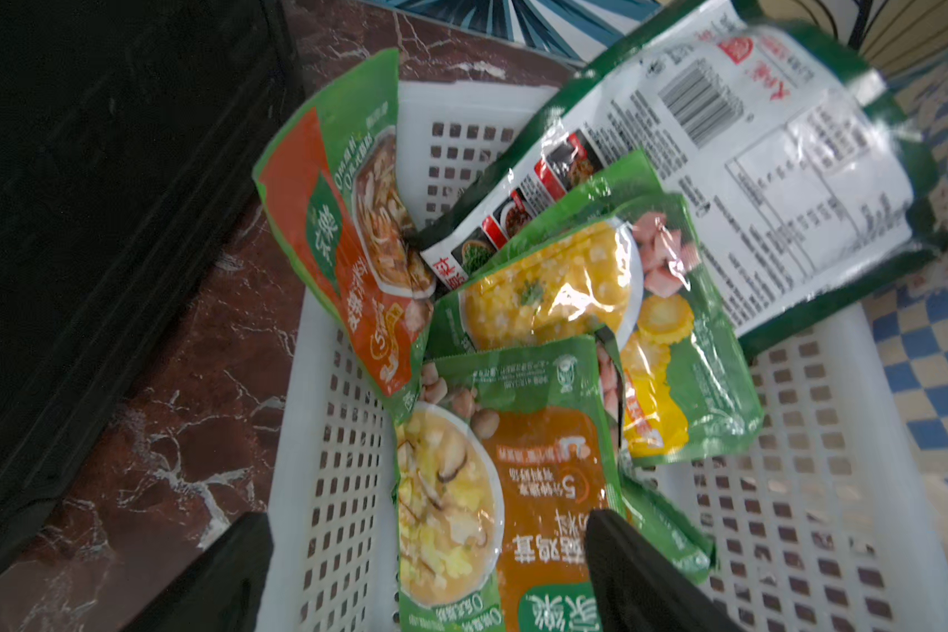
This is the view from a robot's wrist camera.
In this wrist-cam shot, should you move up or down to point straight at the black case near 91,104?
Up.

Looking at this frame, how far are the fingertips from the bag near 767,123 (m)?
0.202 meters.

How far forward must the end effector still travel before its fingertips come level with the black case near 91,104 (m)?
0.119 meters.

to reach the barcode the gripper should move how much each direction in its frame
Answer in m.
Right by 0.128 meters, up by 0.092 meters, forward by 0.134 meters.

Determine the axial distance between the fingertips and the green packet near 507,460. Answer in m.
0.076 meters.

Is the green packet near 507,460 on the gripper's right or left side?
Right.

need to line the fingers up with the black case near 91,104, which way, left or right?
Left.

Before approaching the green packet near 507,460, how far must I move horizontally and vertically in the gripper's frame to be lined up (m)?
Right by 0.041 meters, down by 0.060 meters.

